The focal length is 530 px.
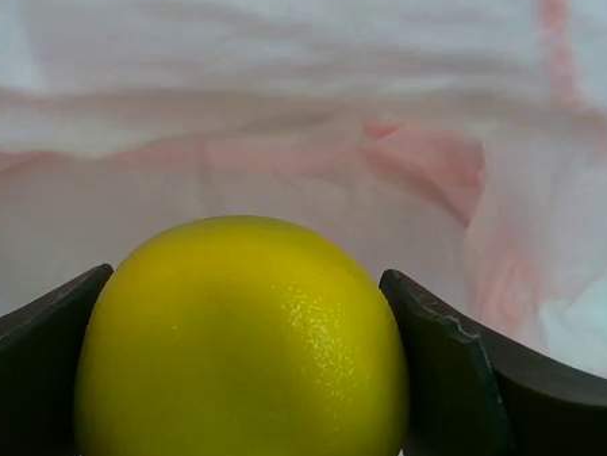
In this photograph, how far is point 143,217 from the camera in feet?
0.845

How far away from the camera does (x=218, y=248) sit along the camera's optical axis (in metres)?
0.110

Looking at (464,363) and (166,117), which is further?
(166,117)

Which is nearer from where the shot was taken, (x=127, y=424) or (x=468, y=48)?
(x=127, y=424)

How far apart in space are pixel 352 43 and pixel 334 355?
0.673 ft

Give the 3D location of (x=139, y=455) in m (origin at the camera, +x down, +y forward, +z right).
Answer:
(0.042, 0.097, -0.031)

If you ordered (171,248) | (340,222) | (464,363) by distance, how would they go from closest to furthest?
(464,363)
(171,248)
(340,222)

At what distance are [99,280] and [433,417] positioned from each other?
0.081 m

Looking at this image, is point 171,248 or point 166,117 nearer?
point 171,248

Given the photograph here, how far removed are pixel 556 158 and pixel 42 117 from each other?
257 millimetres

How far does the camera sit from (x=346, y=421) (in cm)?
9.9

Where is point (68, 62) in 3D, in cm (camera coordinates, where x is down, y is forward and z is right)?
(-8.6, 26.6, -12.2)

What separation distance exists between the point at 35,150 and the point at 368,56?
0.176 metres

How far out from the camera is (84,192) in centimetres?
25.9

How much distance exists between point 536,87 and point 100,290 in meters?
0.232

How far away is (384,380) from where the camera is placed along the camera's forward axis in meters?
0.107

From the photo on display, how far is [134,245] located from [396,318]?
6.66 inches

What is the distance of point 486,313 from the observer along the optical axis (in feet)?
0.832

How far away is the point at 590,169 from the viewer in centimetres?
26.1

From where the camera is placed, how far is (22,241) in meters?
0.256

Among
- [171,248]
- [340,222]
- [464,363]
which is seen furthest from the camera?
[340,222]

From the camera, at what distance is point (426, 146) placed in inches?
10.31

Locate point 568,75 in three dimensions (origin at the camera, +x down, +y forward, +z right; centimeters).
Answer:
(-7.5, 26.7, 13.0)
